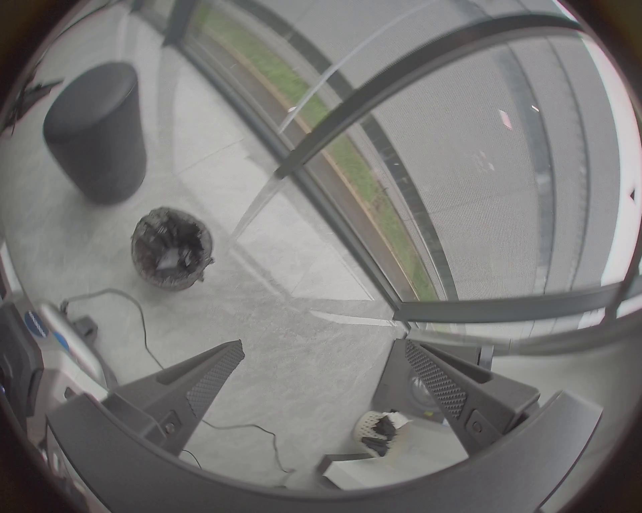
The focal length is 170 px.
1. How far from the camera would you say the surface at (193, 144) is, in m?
I'd say 0.603 m.
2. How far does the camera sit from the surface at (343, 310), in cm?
106.7 cm.
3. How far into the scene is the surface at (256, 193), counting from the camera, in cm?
The depth is 79.6 cm.
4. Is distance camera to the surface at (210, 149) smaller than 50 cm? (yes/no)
No
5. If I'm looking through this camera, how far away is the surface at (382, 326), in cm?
The surface at (382, 326) sits about 129.9 cm away.
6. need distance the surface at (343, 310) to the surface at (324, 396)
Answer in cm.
55.1 cm or so.
